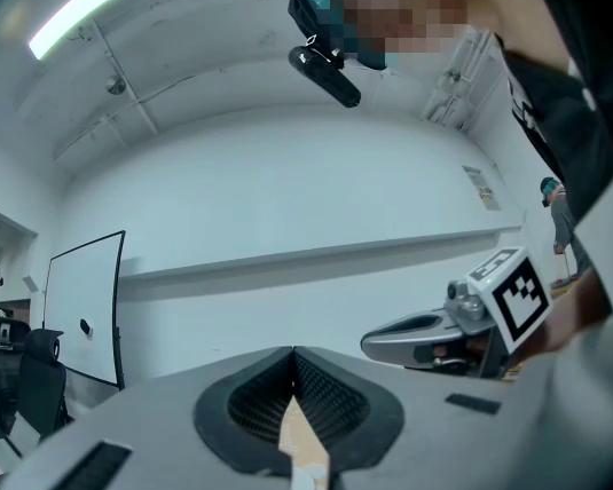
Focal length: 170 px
<question>Not the pixel distance, the real one: how far is pixel (251, 123) from pixel (386, 237)?</question>
<answer>About 58 inches.</answer>
<question>Tell me the distance from the camera to pixel (380, 142).</question>
<answer>About 52 inches.</answer>
<question>Okay, pixel (394, 329) versus pixel (408, 179): which one's closer to the camera?</question>
<answer>Pixel (394, 329).</answer>
